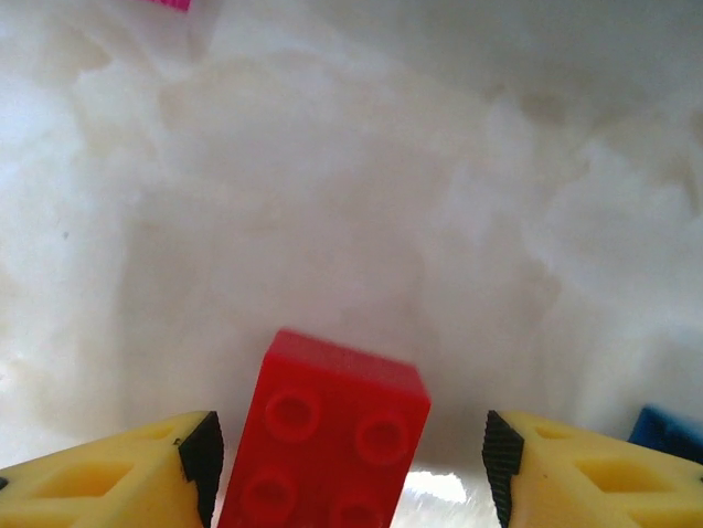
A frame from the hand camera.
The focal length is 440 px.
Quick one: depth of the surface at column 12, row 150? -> ~9.0cm
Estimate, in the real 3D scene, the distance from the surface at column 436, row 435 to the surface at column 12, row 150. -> ~11.0cm
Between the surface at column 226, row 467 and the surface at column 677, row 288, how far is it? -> ~11.0cm
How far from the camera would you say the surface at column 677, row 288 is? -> ~9.6cm
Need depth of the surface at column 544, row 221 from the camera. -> ~9.4cm
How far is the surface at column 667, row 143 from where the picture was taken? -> ~9.2cm
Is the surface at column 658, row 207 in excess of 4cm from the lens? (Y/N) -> Y
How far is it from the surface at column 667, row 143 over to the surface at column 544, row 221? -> ~3.1cm
